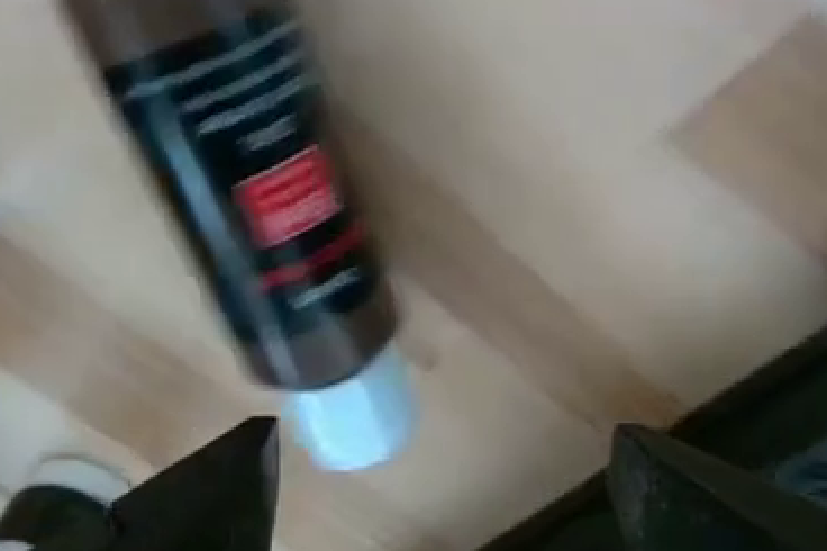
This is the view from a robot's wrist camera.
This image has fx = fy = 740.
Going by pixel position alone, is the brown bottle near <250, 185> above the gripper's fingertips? yes
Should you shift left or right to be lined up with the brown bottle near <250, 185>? left
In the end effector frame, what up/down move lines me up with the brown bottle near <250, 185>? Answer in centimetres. up 3.6 cm
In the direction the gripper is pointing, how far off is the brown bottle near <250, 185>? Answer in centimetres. 2.0 cm
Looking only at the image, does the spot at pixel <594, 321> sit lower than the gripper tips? no
